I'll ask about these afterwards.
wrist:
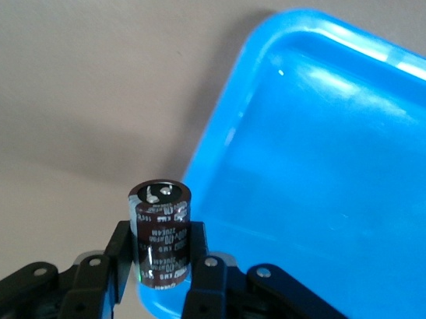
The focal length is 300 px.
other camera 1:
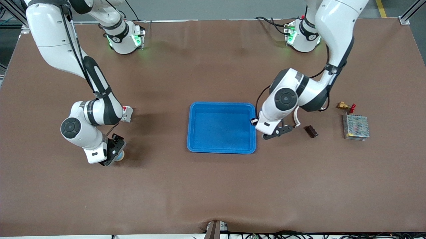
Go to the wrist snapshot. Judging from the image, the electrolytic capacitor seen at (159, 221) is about 5.3 cm long.
